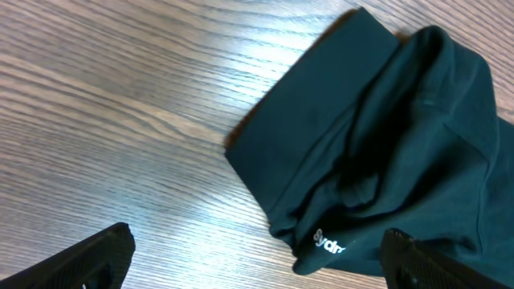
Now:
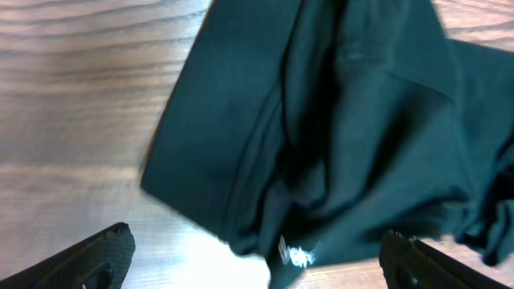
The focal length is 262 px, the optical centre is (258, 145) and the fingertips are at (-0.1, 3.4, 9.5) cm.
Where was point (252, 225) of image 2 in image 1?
[295, 213]
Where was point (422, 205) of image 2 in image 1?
[436, 240]
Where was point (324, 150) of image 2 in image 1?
[383, 165]
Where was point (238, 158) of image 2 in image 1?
[305, 153]
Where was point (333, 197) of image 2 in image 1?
[377, 206]
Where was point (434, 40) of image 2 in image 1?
[485, 111]
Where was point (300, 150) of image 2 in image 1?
[355, 162]
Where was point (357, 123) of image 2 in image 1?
[414, 153]
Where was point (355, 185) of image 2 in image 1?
[397, 201]
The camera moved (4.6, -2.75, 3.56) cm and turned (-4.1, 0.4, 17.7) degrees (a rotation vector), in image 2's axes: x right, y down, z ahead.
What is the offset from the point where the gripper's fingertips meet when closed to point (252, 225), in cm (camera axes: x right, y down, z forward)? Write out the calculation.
Match in image 1: (295, 213)
Lens distortion: small
With the camera's turn undone = (295, 213) rotated by (4.1, -0.4, -17.7) degrees = (308, 180)
Parallax in x = 308 - 252 = 56 px
Pixels from centre = 308 - 258 = 50 px
Depth = (focal length × move right - pixels from centre × move ahead) / parallax = (262 × 4.6 - 50 × 3.56) / 56 = (1205.2 - 178) / 56 = 1027.2 / 56 = 18.3 cm
Right of the camera = (x - centre x) × depth / focal length = (252 - 258) × 18.3 / 262 = -0.4 cm
Down from the camera = (y - centre y) × depth / focal length = (225 - 145) × 18.3 / 262 = 5.6 cm
Offset = (right, down, depth) - fingertips = (-0.4, 5.6, 18.3) - (-0.1, 3.4, 9.5) = (-0.3, 2.2, 8.8) cm
Would closing now pinch that exact spot? no
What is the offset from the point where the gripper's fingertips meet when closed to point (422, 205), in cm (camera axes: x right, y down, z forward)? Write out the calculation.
Match in image 1: (436, 240)
Lens distortion: small
With the camera's turn undone = (436, 240) rotated by (4.1, -0.4, -17.7) degrees = (448, 163)
Parallax in y = 163 - 205 = -42 px
Pixels from centre = 163 - 145 = 18 px
Depth = (focal length × move down - pixels from centre × move ahead) / parallax = (262 × (-2.75) - 18 × 3.56) / (-42) = (-720.5 - 64.08) / (-42) = -784.58 / (-42) = 18.7 cm
Right of the camera ≈ 11.9 cm
Down from the camera ≈ 4.3 cm
Offset = (right, down, depth) - fingertips = (11.9, 4.3, 18.7) - (-0.1, 3.4, 9.5) = (12.0, 0.9, 9.2) cm
Would closing now pinch that exact spot? no
